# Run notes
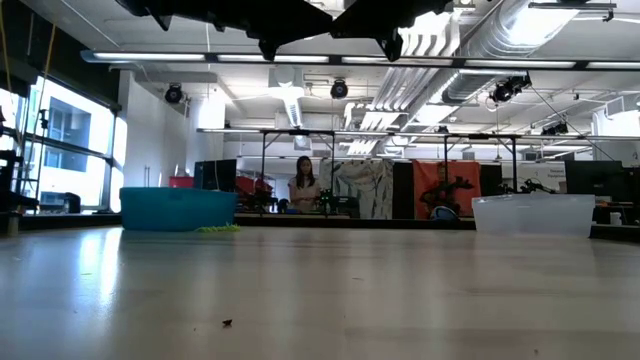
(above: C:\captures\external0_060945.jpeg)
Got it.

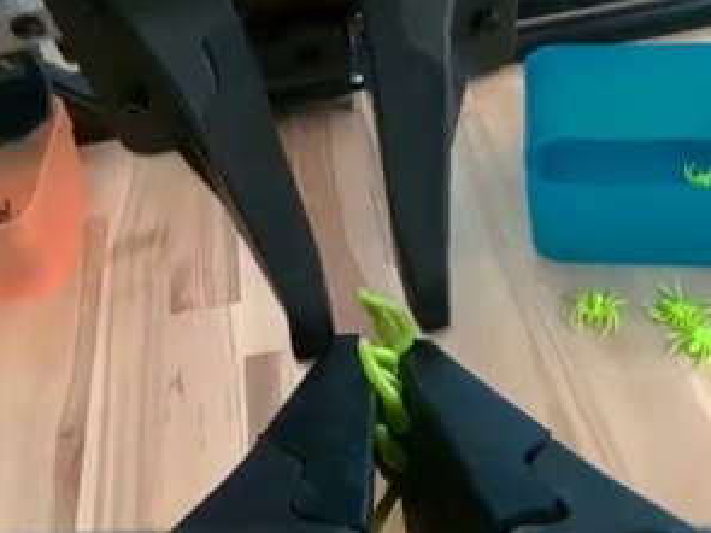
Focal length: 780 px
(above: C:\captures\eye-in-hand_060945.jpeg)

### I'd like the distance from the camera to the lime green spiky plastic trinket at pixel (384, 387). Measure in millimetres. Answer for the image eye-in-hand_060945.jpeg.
approx. 91 mm

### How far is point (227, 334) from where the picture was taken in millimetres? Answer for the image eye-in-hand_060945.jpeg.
approx. 446 mm

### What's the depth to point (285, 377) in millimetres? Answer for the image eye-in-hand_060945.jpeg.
approx. 423 mm

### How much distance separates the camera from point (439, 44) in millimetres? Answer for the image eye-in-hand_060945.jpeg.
approx. 116 mm

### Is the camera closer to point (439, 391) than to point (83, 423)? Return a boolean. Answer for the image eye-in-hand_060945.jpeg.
true

